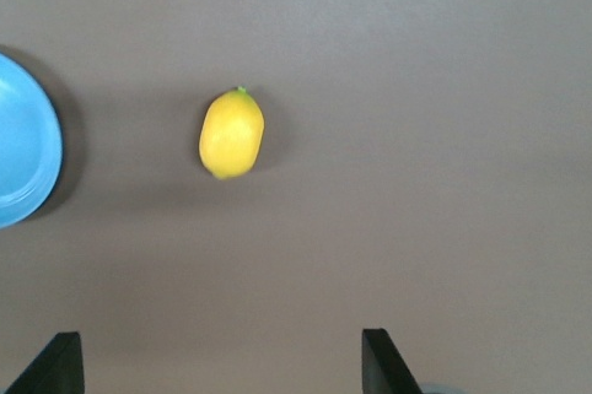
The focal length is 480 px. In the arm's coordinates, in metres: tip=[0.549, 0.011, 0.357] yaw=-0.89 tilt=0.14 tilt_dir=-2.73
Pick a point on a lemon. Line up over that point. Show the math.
Lemon: at (231, 136)
Where the gripper would land: (251, 148)
Error right in the picture ≈ -0.018 m
Error up in the picture ≈ 0.013 m
Picture right, in the arm's axes = (cos(yaw), sin(yaw)) = (cos(-0.89), sin(-0.89)) = (0.629, -0.777)
Picture up, in the arm's axes = (-sin(yaw), cos(yaw)) = (0.777, 0.629)
Move = error right · picture right + error up · picture up = -0.018 · (0.629, -0.777) + 0.013 · (0.777, 0.629) = (-0.001, 0.022) m
New position = tip + move = (0.549, 0.011) + (-0.001, 0.022) = (0.548, 0.033) m
Distance to move = √((-0.001)² + 0.022²) = 0.022 m
Lined up before the move (within 0.02 m)? 0.022 ≥ 0.02, so no
